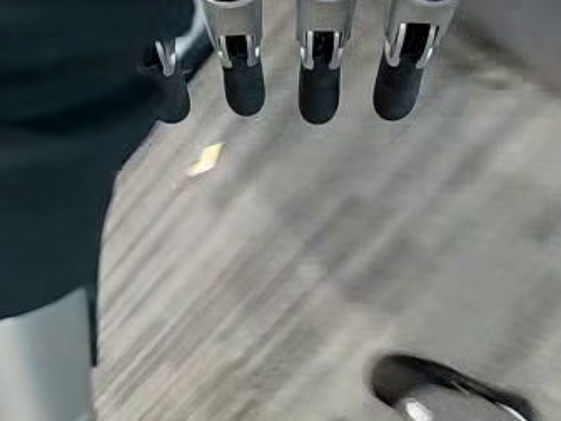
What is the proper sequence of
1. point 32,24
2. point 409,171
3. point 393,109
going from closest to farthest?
1. point 32,24
2. point 393,109
3. point 409,171

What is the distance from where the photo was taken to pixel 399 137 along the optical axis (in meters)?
0.73

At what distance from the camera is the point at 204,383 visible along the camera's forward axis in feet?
2.57

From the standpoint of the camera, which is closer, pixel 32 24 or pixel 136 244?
pixel 32 24

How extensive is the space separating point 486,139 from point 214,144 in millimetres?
430

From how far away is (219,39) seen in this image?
0.548 ft

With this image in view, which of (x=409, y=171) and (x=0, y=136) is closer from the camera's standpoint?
(x=0, y=136)

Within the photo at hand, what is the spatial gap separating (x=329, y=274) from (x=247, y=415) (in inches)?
9.18

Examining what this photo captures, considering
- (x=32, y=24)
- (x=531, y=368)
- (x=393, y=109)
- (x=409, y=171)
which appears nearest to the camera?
(x=32, y=24)

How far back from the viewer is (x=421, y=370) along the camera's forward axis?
637 mm

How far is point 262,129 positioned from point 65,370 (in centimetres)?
79.2

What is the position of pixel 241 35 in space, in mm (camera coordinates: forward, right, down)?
(165, -12, -53)

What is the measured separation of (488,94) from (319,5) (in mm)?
594

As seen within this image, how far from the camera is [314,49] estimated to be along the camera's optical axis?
0.577 feet

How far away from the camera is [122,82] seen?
0.06 m

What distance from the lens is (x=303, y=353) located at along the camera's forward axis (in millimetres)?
717

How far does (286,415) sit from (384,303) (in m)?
0.21

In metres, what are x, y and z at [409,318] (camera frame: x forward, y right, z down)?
(0.660, 0.165, 0.137)

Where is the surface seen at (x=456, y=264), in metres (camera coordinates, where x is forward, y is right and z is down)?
(0.649, 0.219, 0.068)

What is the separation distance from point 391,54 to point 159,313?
2.519 ft

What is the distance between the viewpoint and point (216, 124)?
89.7 cm

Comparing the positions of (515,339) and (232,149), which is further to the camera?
(232,149)

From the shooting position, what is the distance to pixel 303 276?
748 mm
